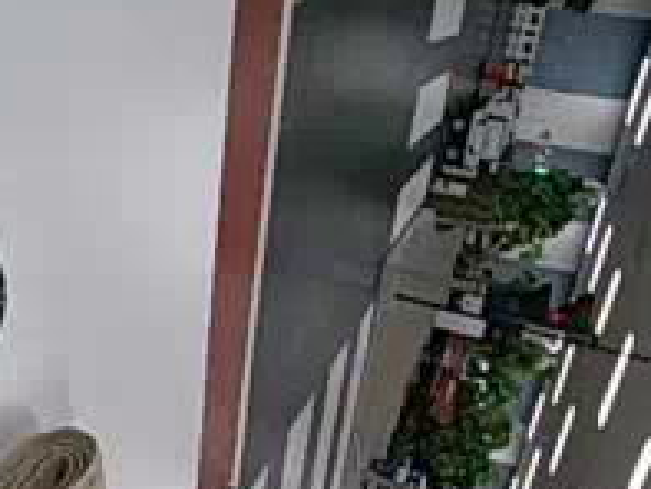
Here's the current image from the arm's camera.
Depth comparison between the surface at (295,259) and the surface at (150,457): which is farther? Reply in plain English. The surface at (295,259) is further away.
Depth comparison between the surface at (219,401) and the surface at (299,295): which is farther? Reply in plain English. The surface at (299,295) is further away.
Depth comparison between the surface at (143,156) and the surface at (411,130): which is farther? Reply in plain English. The surface at (411,130) is further away.
